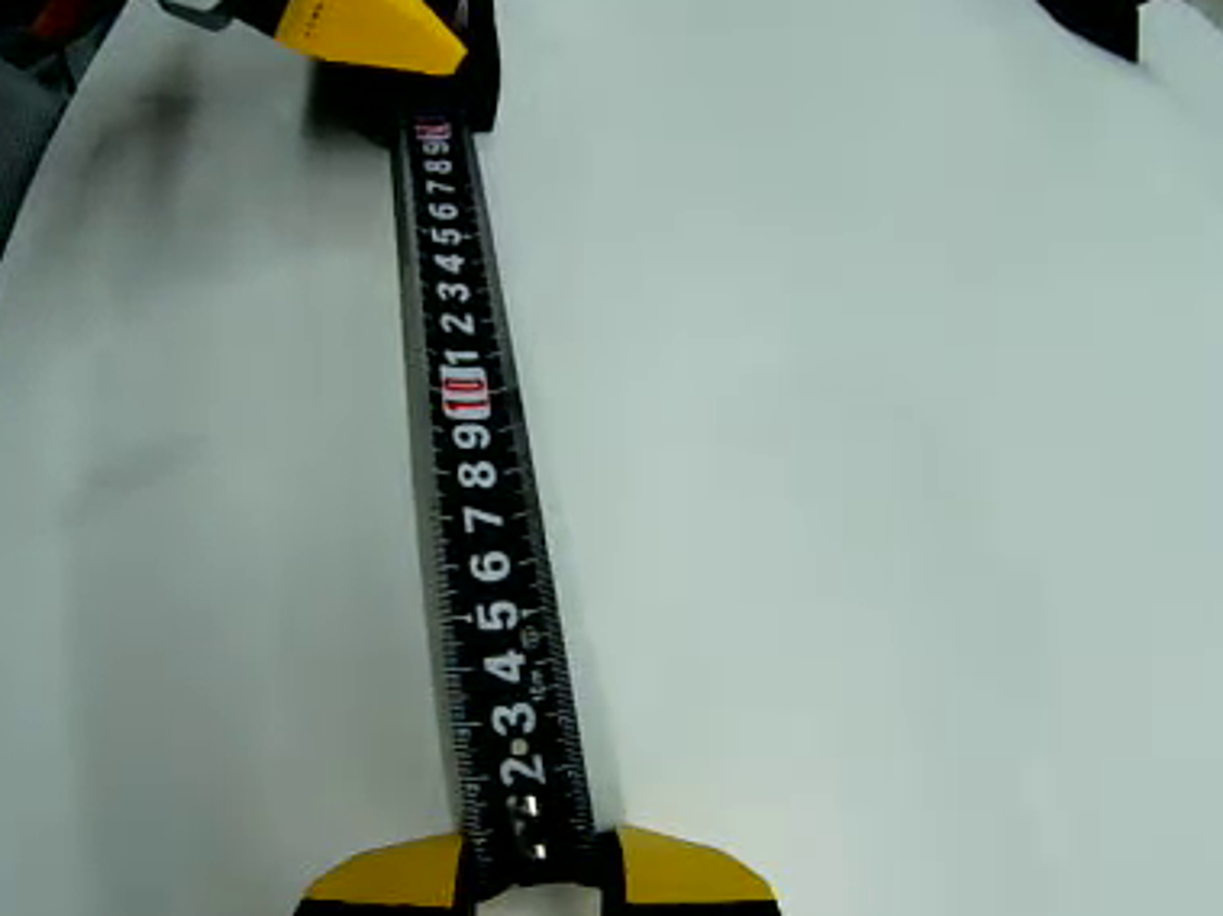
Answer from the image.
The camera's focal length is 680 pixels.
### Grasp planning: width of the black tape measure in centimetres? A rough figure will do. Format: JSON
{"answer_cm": 2}

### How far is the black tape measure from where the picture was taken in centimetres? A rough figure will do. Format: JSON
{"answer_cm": 12}

